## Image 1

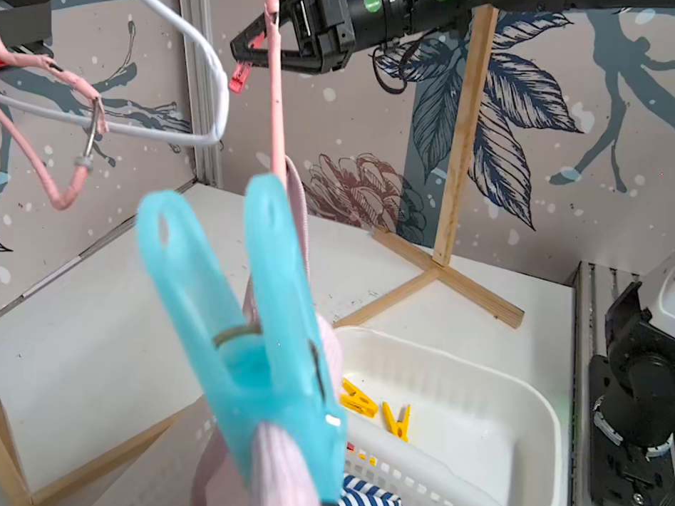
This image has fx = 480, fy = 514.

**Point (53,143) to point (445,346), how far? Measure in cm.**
65.3

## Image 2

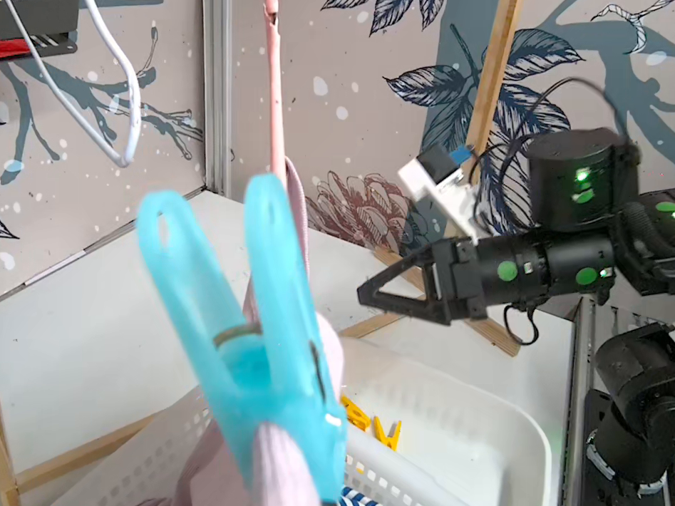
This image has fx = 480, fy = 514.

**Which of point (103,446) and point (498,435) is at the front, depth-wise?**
point (103,446)

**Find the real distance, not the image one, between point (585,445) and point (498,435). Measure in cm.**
10.4

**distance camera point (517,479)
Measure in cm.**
50.5

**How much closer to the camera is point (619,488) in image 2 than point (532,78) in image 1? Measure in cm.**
20.9

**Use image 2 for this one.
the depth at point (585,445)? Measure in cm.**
56.6

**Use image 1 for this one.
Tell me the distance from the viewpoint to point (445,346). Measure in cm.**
65.2

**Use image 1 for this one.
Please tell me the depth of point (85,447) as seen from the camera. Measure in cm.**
48.4

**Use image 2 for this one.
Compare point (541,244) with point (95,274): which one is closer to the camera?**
point (541,244)

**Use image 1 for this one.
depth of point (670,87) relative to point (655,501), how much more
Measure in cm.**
18.6

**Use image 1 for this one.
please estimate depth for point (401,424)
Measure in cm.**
53.5

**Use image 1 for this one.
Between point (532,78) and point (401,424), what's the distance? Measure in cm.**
50.1

